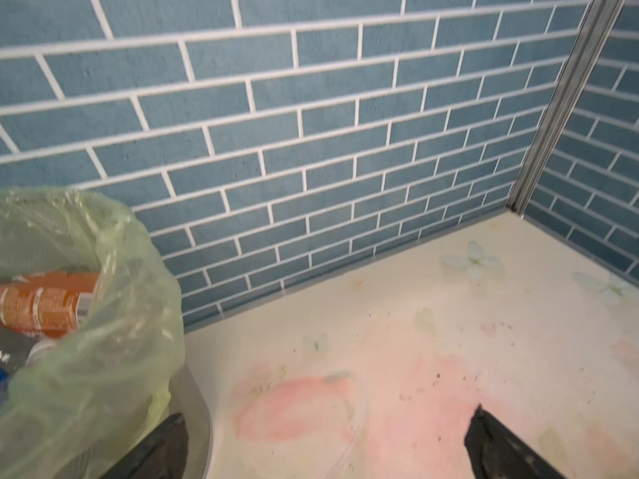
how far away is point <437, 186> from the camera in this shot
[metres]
0.614 meters, roughly.
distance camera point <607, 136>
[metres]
0.568 meters.
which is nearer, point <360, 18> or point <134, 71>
Point <134, 71> is nearer.
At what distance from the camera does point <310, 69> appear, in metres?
Maybe 0.387 meters.
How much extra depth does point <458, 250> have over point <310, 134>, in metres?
Roughly 0.178 meters farther from the camera.
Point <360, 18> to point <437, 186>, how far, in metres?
roughly 0.346 meters
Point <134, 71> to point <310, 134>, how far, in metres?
Best guess: 0.216 meters.
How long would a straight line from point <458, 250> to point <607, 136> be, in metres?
Approximately 0.347 meters.
